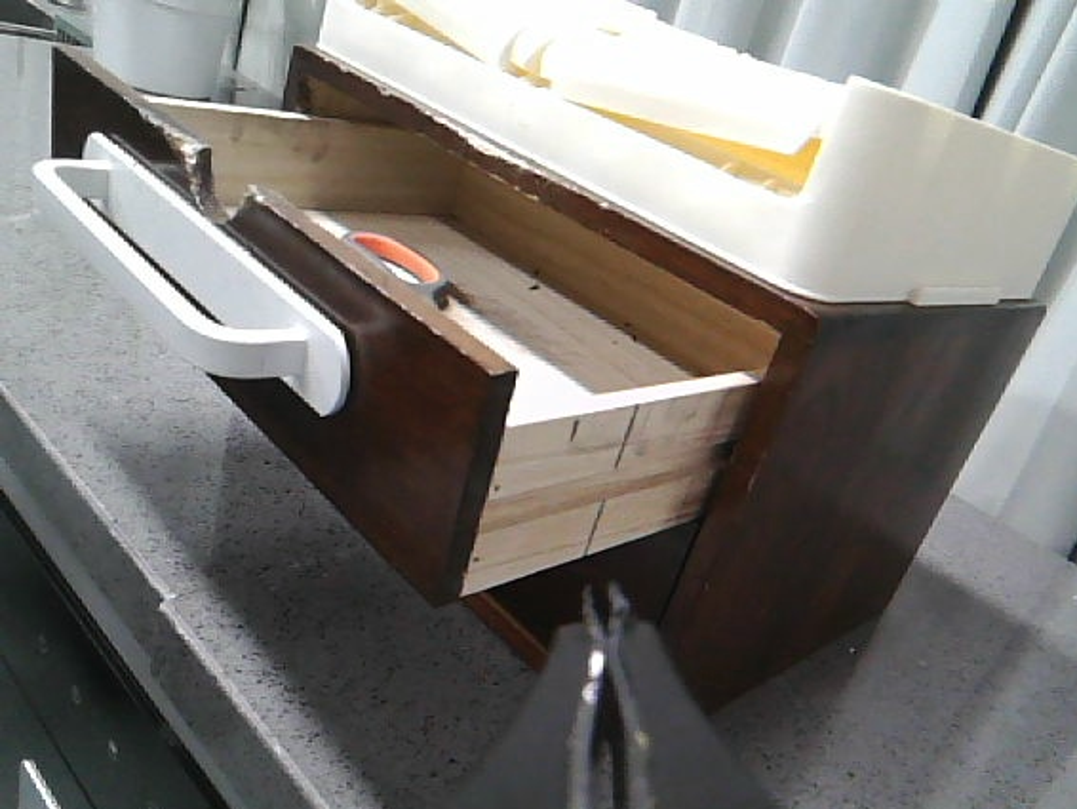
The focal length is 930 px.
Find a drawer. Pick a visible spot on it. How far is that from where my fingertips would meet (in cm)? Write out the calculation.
Where the fingertips would meet: pixel (621, 690), depth ≈ 11.7 cm
Drawer: pixel (529, 427), depth ≈ 26.6 cm
Ahead = object depth − fingertip depth = 26.6 − 11.7 = 14.9 cm
Right of the fingertips ≈ -2.5 cm
Down from the fingertips ≈ -3.5 cm
Total distance = √(ahead² + right² + down²) = √(14.9² + (-2.5)² + (-3.5)²) = 15.5 cm
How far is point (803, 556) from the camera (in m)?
0.43
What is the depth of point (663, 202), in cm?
36.5
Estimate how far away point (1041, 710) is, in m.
0.54
